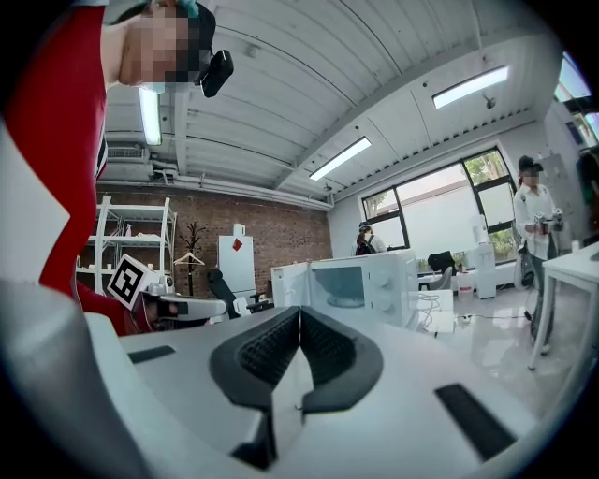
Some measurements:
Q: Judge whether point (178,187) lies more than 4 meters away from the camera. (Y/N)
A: N
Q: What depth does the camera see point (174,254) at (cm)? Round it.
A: About 195 centimeters
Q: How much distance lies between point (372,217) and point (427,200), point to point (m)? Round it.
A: About 1.40 meters
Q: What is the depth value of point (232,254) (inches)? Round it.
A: About 79 inches
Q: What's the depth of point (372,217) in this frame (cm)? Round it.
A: About 347 centimeters
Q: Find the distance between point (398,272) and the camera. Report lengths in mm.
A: About 345 millimeters
